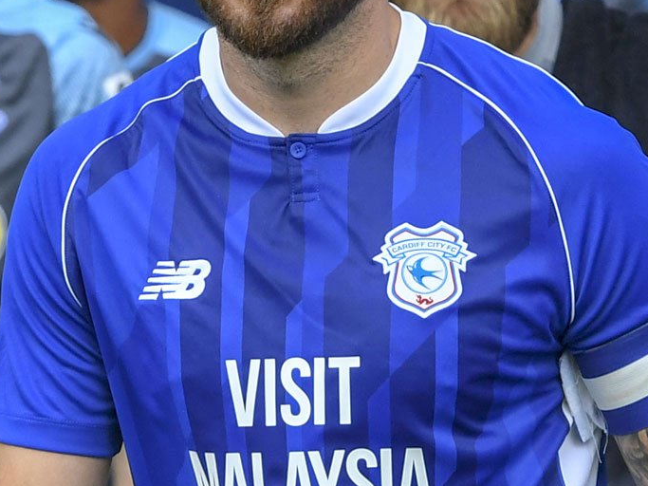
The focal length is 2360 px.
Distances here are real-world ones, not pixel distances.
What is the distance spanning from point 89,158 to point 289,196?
28 cm

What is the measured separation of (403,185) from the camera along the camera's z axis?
9.55ft

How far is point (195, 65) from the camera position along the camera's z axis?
10.1 ft

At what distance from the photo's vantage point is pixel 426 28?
307 centimetres

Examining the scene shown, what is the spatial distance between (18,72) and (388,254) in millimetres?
2431

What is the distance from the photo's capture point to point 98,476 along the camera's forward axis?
302cm

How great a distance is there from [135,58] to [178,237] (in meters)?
3.21

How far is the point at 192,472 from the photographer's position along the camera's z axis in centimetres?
289

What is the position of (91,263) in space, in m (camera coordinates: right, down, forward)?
(-0.29, 0.03, 2.95)

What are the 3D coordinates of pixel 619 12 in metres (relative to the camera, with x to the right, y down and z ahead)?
(0.48, -0.38, 3.84)

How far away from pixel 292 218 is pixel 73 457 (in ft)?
1.35

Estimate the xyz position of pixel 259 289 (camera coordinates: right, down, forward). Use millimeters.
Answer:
(-78, 56, 2886)

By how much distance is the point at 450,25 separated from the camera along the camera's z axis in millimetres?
3698

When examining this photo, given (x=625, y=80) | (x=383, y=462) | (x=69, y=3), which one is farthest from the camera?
(x=69, y=3)

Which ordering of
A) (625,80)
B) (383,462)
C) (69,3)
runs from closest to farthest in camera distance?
(383,462)
(625,80)
(69,3)

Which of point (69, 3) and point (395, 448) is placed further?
point (69, 3)

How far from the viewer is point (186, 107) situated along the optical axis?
3026 mm

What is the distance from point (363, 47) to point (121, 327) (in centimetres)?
46

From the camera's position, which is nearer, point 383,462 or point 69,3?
point 383,462

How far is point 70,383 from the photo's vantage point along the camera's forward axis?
9.75 feet

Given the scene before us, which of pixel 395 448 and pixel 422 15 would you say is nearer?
pixel 395 448

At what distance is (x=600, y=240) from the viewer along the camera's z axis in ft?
9.35
